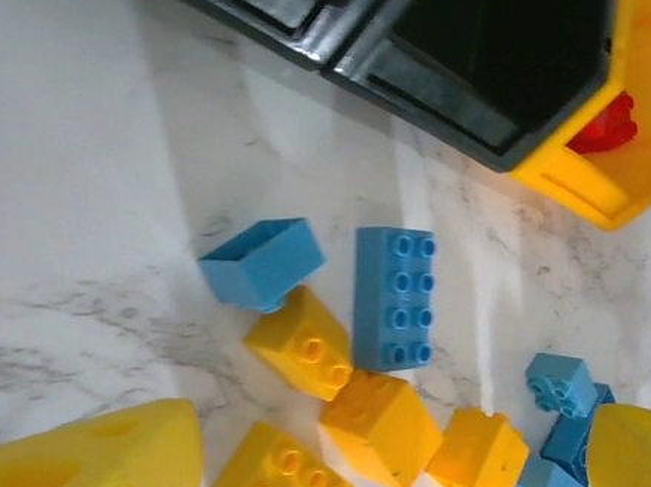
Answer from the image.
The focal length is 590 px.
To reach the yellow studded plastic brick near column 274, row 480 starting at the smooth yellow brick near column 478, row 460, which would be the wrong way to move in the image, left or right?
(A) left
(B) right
B
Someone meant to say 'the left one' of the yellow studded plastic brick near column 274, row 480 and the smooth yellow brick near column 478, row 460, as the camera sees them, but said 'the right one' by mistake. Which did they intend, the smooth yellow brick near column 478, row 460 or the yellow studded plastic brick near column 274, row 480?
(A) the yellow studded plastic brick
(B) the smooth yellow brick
A
